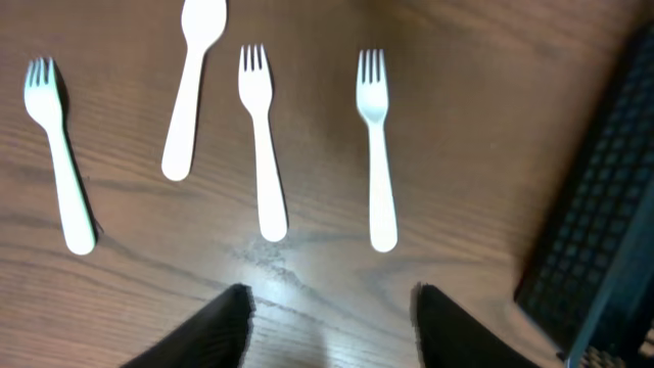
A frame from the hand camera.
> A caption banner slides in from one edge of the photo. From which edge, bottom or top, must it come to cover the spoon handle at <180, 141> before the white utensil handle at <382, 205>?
top
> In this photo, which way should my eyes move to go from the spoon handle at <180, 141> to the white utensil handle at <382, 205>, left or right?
right
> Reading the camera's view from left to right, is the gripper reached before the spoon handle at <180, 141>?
no
